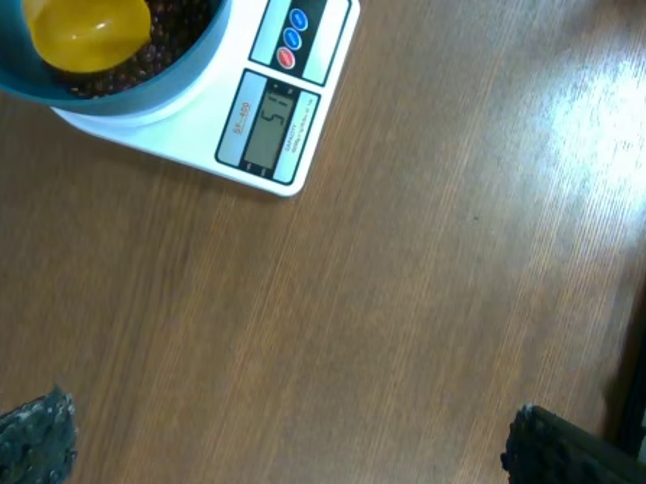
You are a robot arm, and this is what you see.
the scale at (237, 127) camera range: 0.32 meters
the scale left-right relation to gripper: left
Image vertical correction to aim the jaws at the yellow scoop: up
